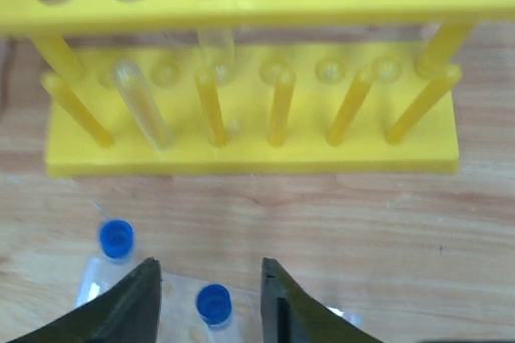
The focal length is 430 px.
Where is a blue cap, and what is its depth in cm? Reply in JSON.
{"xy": [115, 230], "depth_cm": 16.1}
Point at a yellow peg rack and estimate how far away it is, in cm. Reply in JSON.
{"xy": [212, 111], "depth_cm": 19.9}
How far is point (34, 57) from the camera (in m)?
0.28
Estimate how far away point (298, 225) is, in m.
0.24
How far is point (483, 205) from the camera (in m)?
0.24
